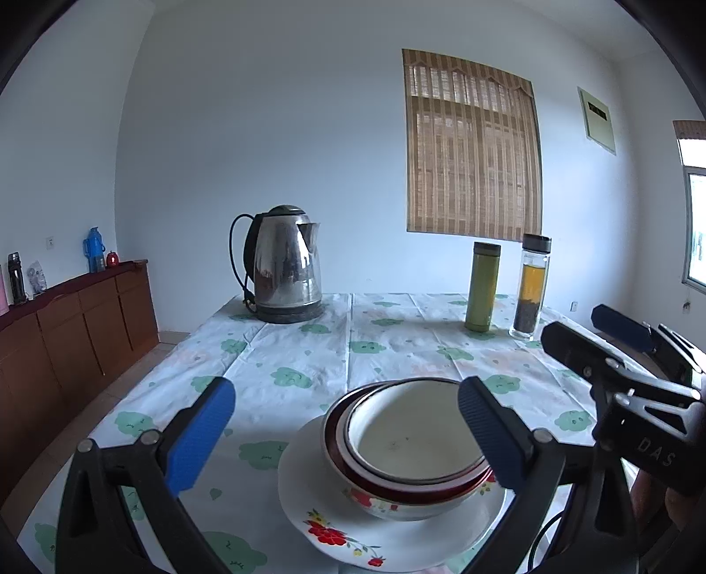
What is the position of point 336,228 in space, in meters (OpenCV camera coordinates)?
(-0.055, -0.491, 1.753)

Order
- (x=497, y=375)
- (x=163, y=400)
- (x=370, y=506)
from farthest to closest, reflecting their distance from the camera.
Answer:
(x=497, y=375), (x=163, y=400), (x=370, y=506)

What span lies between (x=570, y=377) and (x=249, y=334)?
1.923 feet

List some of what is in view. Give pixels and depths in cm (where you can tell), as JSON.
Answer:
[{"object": "steel kettle", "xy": [285, 265], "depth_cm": 55.9}, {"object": "glass tea bottle", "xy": [532, 287]}, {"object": "wooden sideboard", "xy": [66, 336]}, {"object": "white flowered plate", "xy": [318, 517], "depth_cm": 14.0}, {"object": "green flask", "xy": [483, 287], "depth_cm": 49.9}]

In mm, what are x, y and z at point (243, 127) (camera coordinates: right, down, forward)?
(-724, -1238, 1531)

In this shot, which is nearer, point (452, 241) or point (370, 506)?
point (370, 506)

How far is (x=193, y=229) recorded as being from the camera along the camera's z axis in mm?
1774

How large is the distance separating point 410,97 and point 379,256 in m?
1.229

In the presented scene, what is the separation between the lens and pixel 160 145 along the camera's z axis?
1548 millimetres

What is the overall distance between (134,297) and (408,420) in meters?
2.341

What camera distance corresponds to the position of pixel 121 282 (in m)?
1.539

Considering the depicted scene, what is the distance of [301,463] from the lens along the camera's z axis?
0.181 metres

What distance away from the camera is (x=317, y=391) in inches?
13.36

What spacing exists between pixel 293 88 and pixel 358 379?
6.456 feet

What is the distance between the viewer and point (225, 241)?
180.1cm

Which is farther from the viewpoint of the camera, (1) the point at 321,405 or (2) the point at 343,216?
(2) the point at 343,216

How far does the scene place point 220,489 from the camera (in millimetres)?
180

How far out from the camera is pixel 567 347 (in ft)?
0.328
